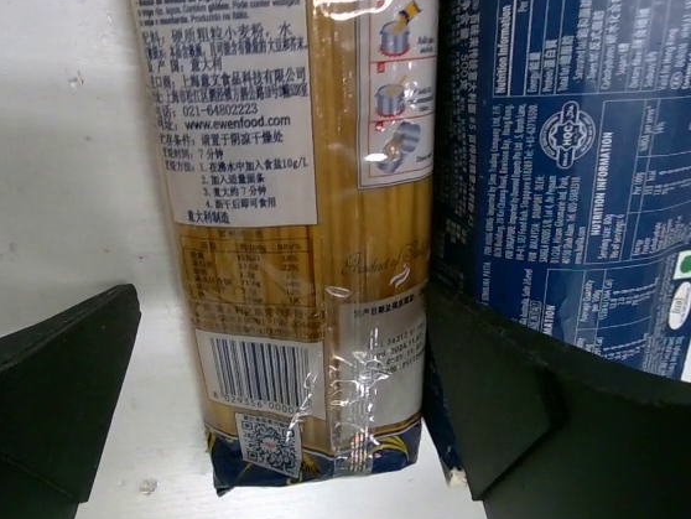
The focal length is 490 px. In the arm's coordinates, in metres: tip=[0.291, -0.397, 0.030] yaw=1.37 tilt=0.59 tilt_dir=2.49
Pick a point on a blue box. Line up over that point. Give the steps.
Blue box: pixel (567, 123)
Going straight down, the gripper lands at: (279, 293)
Offset right in the image ≈ 0.057 m
Offset up in the image ≈ 0.055 m
Image right, in the arm's axes = (cos(yaw), sin(yaw)) = (cos(1.37), sin(1.37)) = (0.199, 0.980)
Image up, in the arm's axes = (-sin(yaw), cos(yaw)) = (-0.980, 0.199)
Move = offset right × image right + offset up × image up = 0.057 × (0.199, 0.980) + 0.055 × (-0.980, 0.199) = (-0.043, 0.067) m
Goal = tip + move = (0.291, -0.397) + (-0.043, 0.067) = (0.248, -0.330) m
Length of the move = √((-0.043)² + 0.067²) = 0.080 m
Lined up already (within 0.02 m)? 0.080 ≥ 0.02, so no
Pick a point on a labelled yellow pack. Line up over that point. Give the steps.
Labelled yellow pack: pixel (307, 185)
Going straight down, the gripper lands at: (279, 293)
Offset right in the image ≈ 0.005 m
Offset up in the image ≈ 0.038 m
Image right, in the arm's axes = (cos(yaw), sin(yaw)) = (cos(1.37), sin(1.37)) = (0.199, 0.980)
Image up, in the arm's axes = (-sin(yaw), cos(yaw)) = (-0.980, 0.199)
Move = offset right × image right + offset up × image up = 0.005 × (0.199, 0.980) + 0.038 × (-0.980, 0.199) = (-0.036, 0.012) m
Goal = tip + move = (0.291, -0.397) + (-0.036, 0.012) = (0.255, -0.385) m
Length of the move = √((-0.036)² + 0.012²) = 0.038 m
Lined up already (within 0.02 m)? 0.038 ≥ 0.02, so no
